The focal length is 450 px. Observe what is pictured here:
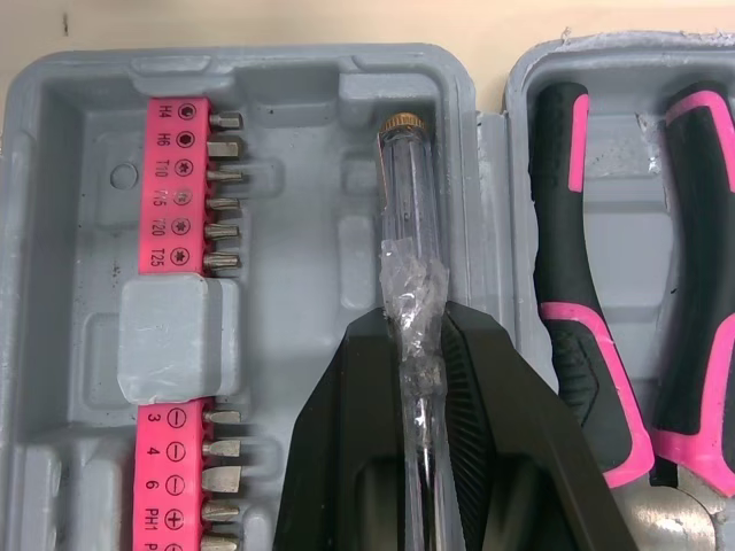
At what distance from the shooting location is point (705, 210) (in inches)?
4.49

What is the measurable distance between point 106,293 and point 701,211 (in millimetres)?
158

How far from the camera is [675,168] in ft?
0.398

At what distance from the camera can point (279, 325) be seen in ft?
0.381

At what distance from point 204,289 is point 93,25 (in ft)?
0.313

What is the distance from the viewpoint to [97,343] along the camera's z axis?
120mm

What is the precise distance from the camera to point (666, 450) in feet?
0.349

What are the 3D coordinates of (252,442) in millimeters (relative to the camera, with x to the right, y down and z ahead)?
(-30, 42, 113)

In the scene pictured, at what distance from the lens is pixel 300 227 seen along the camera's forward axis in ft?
0.390

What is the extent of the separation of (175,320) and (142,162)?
4.9 centimetres

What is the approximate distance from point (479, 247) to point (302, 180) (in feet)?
0.162

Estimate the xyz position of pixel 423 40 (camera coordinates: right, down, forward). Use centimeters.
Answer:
(1.6, -7.0, 13.5)

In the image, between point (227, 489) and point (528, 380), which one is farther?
point (227, 489)

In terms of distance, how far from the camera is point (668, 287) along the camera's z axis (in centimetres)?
11.7

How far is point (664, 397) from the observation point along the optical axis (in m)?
0.112

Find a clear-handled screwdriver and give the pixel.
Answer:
[404,218]
